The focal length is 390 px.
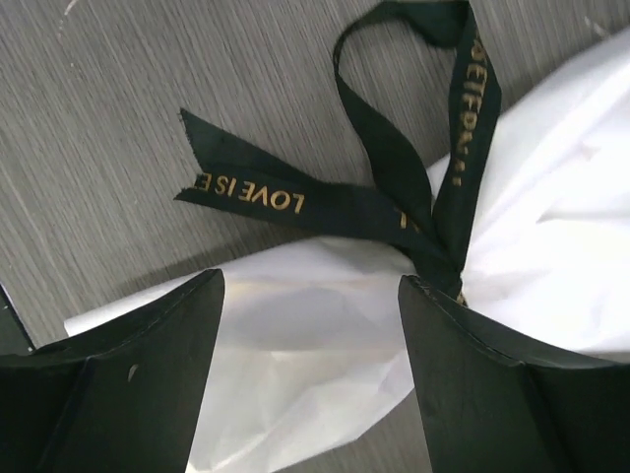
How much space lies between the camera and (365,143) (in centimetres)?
21.7

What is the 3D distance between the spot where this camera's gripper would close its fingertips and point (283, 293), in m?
0.024

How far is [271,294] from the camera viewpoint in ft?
0.552

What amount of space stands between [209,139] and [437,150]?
0.130 meters

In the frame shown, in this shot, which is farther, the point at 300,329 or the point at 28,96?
the point at 28,96

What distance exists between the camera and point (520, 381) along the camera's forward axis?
0.204 feet

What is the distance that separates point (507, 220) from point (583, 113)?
51 millimetres

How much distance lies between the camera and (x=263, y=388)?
166 millimetres

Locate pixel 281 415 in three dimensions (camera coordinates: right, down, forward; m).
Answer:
(-0.015, 0.077, 0.166)

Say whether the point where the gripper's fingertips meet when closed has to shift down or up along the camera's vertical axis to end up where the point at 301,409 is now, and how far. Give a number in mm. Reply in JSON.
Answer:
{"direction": "down", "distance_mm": 58}

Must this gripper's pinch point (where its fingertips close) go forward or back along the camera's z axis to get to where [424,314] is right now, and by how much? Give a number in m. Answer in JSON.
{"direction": "back", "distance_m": 0.034}

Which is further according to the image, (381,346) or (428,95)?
(428,95)

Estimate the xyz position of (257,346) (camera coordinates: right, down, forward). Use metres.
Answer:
(-0.026, 0.048, 0.167)

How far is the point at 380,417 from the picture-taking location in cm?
17.9

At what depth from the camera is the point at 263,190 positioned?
194 mm

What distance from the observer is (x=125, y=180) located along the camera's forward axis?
0.205 metres

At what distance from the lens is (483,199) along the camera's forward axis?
0.562ft

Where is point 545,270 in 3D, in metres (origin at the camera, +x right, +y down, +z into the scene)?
(0.104, 0.016, 0.174)

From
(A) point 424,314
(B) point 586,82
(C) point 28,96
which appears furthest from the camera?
(C) point 28,96

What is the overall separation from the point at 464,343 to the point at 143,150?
0.186 metres

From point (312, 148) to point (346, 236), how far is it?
2.57 inches

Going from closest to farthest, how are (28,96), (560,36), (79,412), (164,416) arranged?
(79,412) < (164,416) < (28,96) < (560,36)

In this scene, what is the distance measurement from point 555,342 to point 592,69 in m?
0.121

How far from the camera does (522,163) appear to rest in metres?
0.164

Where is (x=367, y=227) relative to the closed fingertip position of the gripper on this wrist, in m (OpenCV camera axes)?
(0.026, -0.022, 0.024)

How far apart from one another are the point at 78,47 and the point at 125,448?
0.200 m
